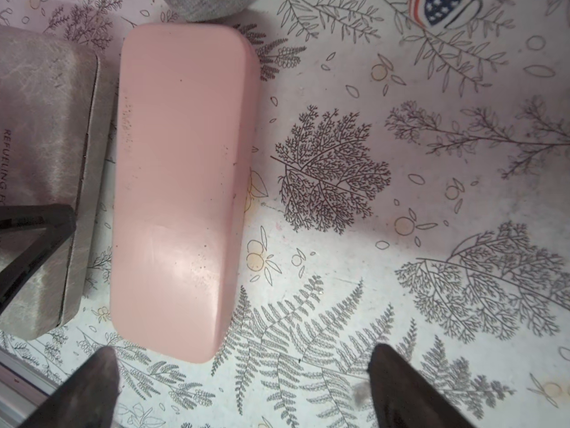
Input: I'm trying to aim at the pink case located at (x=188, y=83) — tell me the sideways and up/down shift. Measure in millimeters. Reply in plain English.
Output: 27 mm left and 68 mm up.
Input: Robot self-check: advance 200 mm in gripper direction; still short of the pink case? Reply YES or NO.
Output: NO
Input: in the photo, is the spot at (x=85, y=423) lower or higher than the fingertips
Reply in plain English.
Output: In the photo, the spot at (x=85, y=423) appears lower than the fingertips.
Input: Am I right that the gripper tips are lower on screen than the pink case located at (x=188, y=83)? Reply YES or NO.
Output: YES.
